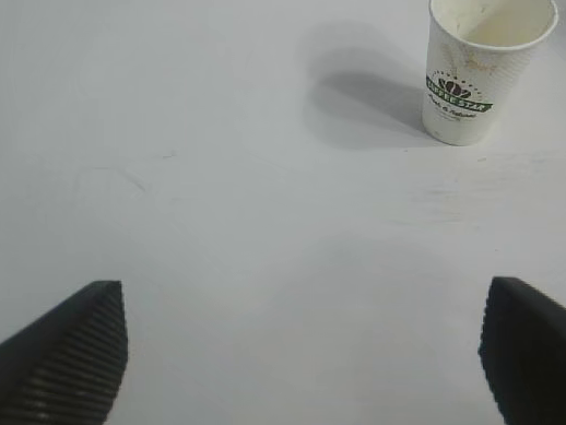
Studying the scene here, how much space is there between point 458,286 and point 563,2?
1.167ft

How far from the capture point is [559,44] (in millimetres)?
520

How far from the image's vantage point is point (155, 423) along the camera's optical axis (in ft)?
1.147

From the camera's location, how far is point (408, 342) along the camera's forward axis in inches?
14.46

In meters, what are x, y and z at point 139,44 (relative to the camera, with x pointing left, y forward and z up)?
(0.137, 0.540, 0.161)

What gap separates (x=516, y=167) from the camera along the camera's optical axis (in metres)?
0.439

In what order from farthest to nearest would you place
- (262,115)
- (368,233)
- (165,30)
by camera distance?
(165,30)
(262,115)
(368,233)

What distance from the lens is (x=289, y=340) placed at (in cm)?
37.3

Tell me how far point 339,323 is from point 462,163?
0.559ft

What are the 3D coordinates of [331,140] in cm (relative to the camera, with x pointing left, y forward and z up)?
(-4.1, 46.7, 6.1)

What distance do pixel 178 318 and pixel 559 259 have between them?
10.55 inches

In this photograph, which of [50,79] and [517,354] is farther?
[50,79]

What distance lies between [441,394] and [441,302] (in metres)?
0.062

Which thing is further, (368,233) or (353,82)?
(353,82)

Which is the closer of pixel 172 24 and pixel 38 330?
pixel 38 330

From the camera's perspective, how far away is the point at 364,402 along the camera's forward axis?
0.349 meters

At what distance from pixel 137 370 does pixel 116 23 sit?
0.352 m

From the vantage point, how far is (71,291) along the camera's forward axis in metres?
0.401

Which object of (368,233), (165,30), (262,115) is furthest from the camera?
(165,30)

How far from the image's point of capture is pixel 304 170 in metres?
0.451

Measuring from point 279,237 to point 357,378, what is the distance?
116mm

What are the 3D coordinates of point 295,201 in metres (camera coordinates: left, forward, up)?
(-0.010, 0.435, 0.009)

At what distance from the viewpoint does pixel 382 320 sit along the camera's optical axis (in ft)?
1.236
